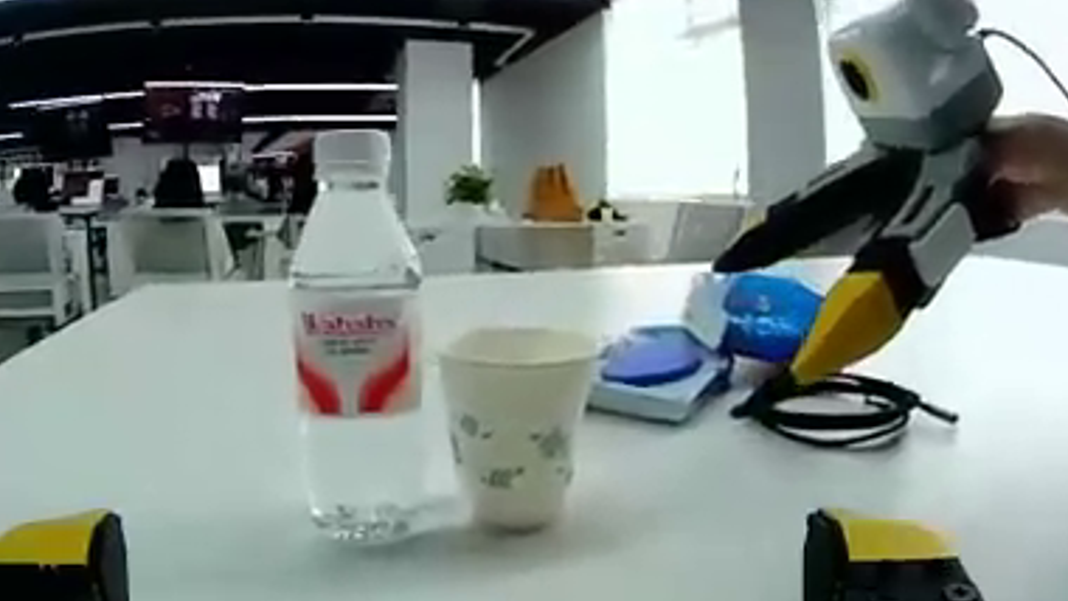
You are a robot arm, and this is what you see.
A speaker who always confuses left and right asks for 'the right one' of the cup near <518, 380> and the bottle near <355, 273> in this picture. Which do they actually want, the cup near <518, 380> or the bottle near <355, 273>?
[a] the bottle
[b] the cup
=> a
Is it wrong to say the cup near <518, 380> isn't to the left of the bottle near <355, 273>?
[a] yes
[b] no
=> b
